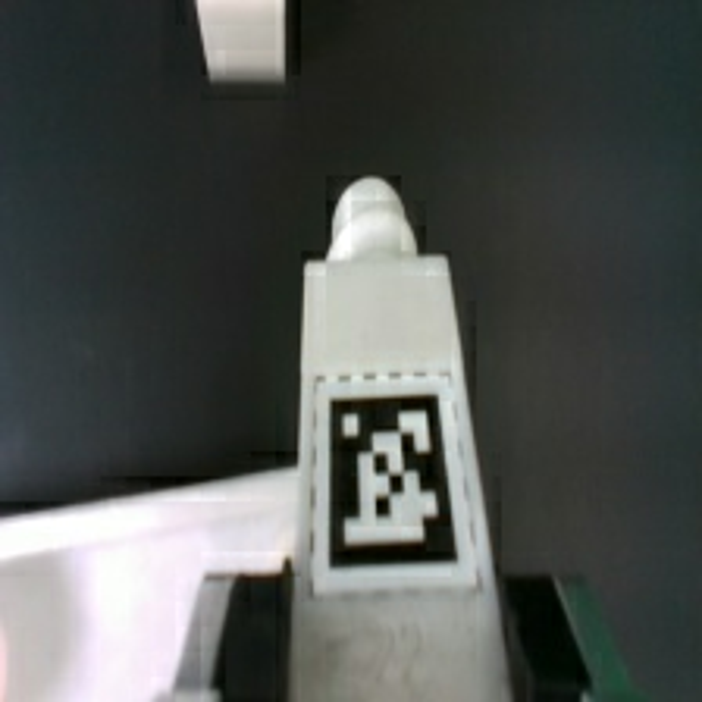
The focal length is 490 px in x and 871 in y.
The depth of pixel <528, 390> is 20 centimeters.
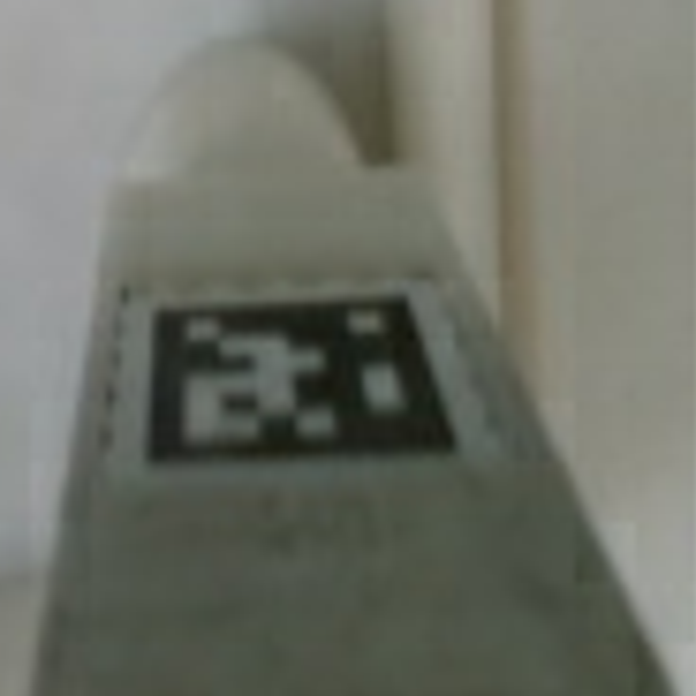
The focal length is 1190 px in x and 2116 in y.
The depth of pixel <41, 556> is 15 centimeters.
